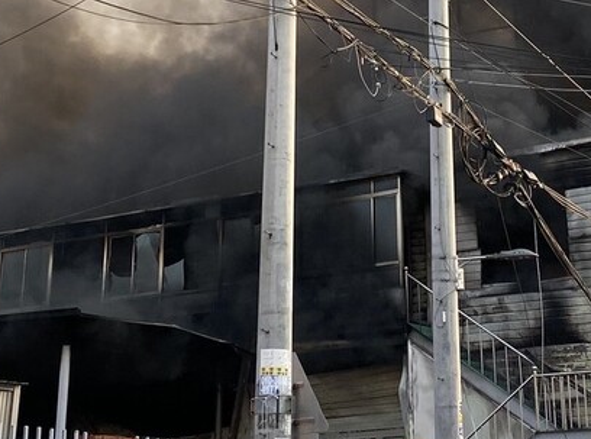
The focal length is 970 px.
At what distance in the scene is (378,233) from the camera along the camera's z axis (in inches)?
750

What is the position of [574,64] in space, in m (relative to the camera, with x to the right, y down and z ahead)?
(6.47, -3.58, 22.41)

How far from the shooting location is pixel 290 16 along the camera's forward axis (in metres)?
7.55

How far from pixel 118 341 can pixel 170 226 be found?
10035 mm

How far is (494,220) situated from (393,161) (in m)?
2.81

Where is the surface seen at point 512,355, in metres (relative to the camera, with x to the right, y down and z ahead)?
(4.31, 2.69, 18.78)

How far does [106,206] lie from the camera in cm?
2350

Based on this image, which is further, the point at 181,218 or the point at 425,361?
the point at 181,218

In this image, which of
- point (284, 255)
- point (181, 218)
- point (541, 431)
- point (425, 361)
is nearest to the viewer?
point (284, 255)

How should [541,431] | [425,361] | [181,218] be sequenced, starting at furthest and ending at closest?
[181,218] > [425,361] > [541,431]

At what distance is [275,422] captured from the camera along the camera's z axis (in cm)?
655

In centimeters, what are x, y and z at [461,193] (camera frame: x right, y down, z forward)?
(350, -55, 2028)

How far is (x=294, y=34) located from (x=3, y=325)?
511cm

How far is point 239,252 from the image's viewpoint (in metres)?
20.0

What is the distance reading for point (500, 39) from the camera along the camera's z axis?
76.3 ft

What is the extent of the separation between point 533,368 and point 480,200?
12.8 ft

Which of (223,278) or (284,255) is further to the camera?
(223,278)

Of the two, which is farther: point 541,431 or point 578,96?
point 578,96

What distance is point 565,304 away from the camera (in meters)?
18.9

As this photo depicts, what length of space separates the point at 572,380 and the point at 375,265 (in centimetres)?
437

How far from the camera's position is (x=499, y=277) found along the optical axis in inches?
782

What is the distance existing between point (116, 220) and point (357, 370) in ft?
21.8

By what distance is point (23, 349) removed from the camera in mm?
11588
